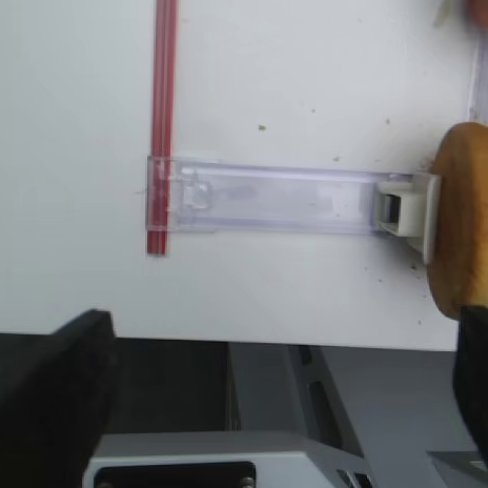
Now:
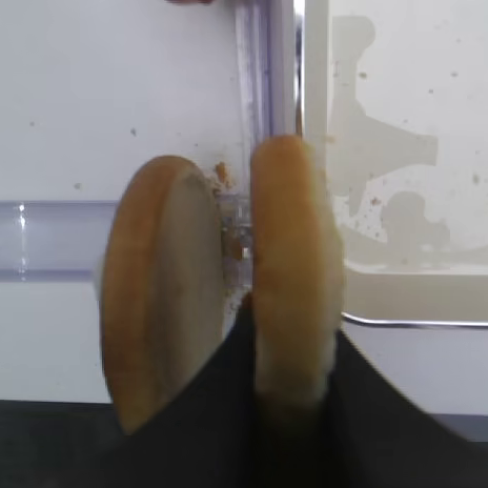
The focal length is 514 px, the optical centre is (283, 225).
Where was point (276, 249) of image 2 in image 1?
moved
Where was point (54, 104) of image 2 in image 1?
[334, 97]
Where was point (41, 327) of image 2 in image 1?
[277, 275]
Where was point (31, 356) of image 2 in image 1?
[262, 300]
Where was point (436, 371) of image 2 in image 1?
out of view
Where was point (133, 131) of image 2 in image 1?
[387, 121]
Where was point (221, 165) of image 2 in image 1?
hidden
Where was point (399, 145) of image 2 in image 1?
out of view
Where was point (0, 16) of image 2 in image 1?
[313, 31]
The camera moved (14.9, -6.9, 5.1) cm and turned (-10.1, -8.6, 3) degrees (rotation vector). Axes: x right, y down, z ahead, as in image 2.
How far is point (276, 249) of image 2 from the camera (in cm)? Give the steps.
Match in image 1: it moved, so can't triangulate
Estimated depth ≈ 7.5 cm
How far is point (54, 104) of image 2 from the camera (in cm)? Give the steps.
Match in image 1: (334, 97)
Lens distortion: small
Without the rotation = (334, 97) rotated by (10.1, 8.6, -3) degrees = (410, -15)
Shift in x = 410 - 54 = 356 px
Pixels from centre = 410 - 283 = 127 px
Depth = (focal length * move right - pixels from centre * move ahead) / shift = (514 * 14.9 - 127 * 5.1) / 356 = (7658.6 - 647.7) / 356 = 7010.9 / 356 = 19.7 cm
